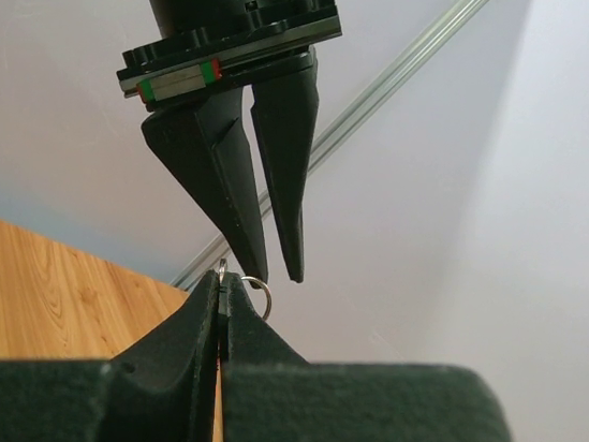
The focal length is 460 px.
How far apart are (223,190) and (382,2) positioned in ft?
2.263

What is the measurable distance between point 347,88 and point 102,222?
18.77 inches

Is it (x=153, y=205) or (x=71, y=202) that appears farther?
(x=153, y=205)

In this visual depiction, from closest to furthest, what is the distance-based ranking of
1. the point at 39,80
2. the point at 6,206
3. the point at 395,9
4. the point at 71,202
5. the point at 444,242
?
the point at 39,80, the point at 6,206, the point at 71,202, the point at 444,242, the point at 395,9

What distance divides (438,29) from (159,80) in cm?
79.4

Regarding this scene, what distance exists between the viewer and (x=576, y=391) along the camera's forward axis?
0.582 m

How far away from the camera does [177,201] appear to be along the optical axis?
789 mm

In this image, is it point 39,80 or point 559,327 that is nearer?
point 39,80

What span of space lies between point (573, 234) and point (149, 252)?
0.650 m

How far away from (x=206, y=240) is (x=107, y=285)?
249 mm

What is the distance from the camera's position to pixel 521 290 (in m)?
0.648

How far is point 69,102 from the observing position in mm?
582

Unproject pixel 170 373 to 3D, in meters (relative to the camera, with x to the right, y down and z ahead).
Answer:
(-0.019, 0.023, 0.067)

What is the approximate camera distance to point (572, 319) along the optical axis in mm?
610

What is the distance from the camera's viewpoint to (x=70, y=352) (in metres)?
0.507

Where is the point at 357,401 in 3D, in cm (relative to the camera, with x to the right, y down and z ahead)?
(0.4, 1.3, 3.3)

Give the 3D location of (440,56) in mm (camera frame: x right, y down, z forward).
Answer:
(250, -287, 835)

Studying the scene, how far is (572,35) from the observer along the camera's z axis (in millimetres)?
737

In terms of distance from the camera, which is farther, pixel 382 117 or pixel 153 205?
pixel 382 117

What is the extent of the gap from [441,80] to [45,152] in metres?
0.645

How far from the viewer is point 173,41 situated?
0.504ft

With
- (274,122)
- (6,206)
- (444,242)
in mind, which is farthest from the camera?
(444,242)

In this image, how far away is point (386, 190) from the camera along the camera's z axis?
0.795 metres
